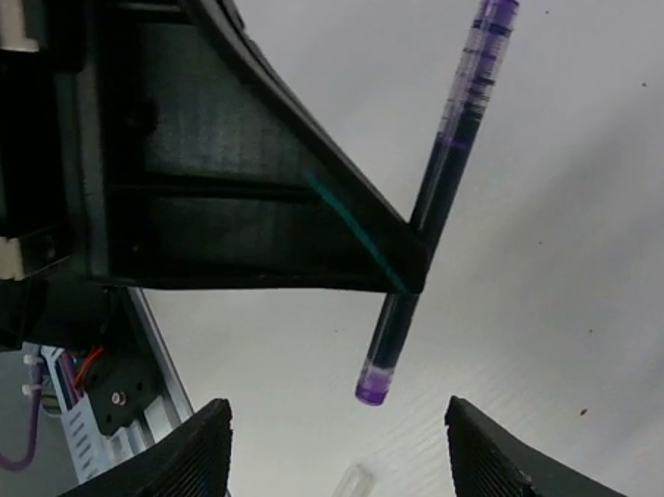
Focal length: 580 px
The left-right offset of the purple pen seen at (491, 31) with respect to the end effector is 35 millimeters to the right.
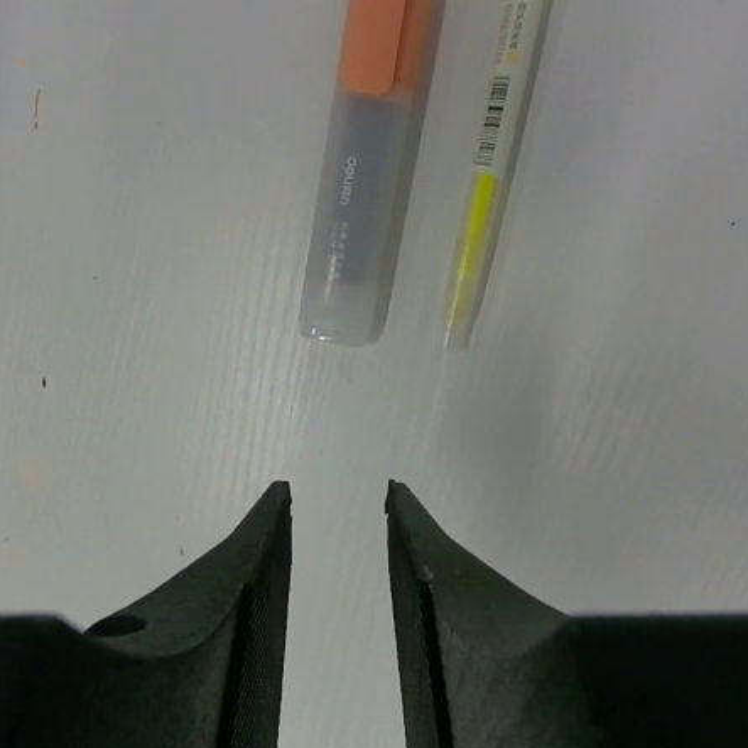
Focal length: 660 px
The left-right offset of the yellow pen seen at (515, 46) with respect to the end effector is 52 millimeters to the right.
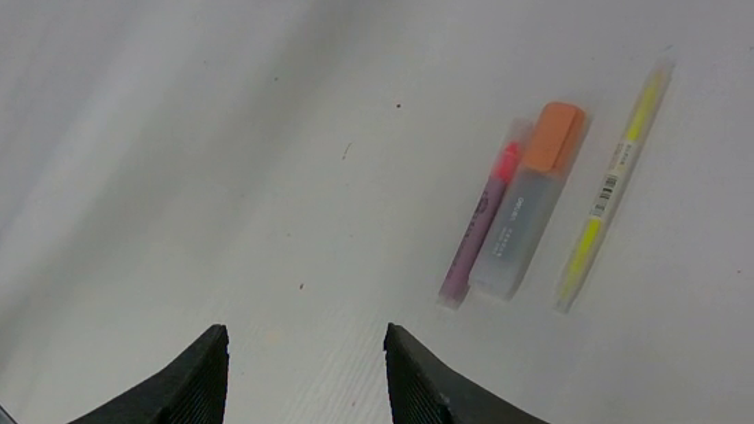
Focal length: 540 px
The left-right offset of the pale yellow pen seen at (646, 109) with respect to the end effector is 188 millimeters to the right.
